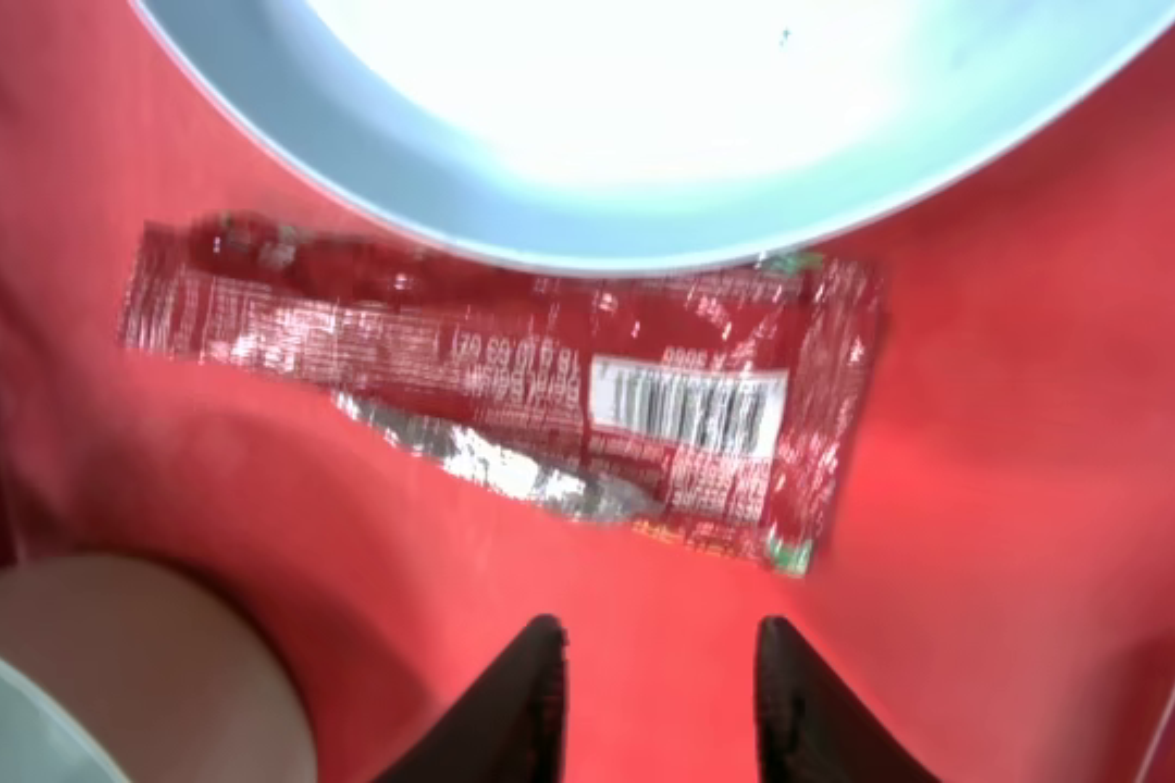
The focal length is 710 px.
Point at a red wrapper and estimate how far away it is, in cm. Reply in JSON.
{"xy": [669, 381], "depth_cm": 11.8}
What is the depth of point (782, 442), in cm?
12.3
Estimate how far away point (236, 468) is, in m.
0.162
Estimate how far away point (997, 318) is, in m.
0.113
